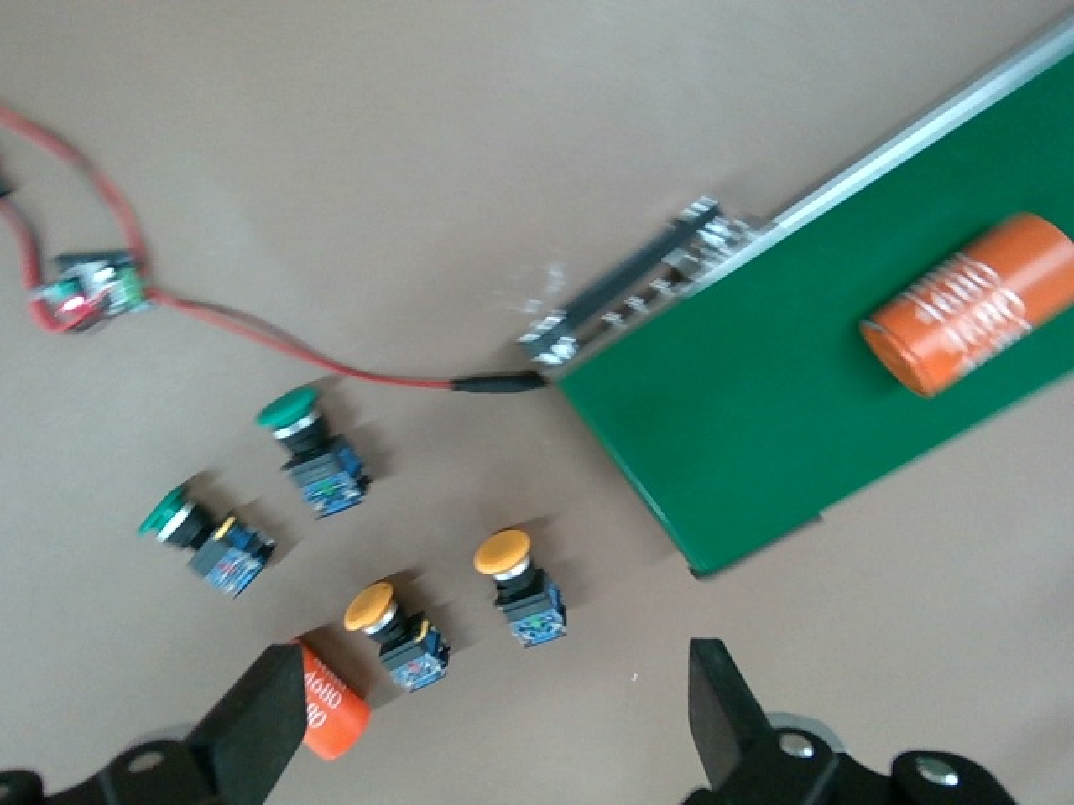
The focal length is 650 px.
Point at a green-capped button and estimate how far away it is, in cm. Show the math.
Pixel: (296, 403)
Edges: (262, 427), (316, 390)
Size in pixels = sqrt((316 - 262)^2 + (427 - 390)^2) = 65 px
Real size: about 3.8 cm
Depth = focal length * real size / size in pixels = 650 * 3.8 / 65 = 38.0 cm
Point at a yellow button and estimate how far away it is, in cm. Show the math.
Pixel: (505, 549)
Edges: (474, 566), (528, 539)
Size in pixels = sqrt((528 - 474)^2 + (566 - 539)^2) = 60 px
Real size: about 4.0 cm
Depth = focal length * real size / size in pixels = 650 * 4.0 / 60 = 43.3 cm
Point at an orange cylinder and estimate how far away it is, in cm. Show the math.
Pixel: (997, 289)
Edges: (948, 260), (1006, 346)
Size in pixels = sqrt((1006 - 948)^2 + (346 - 260)^2) = 104 px
Real size: about 4.8 cm
Depth = focal length * real size / size in pixels = 650 * 4.8 / 104 = 30.0 cm
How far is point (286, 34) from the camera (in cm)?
33.9
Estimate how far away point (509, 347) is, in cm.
40.1
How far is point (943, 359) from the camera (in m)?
0.30
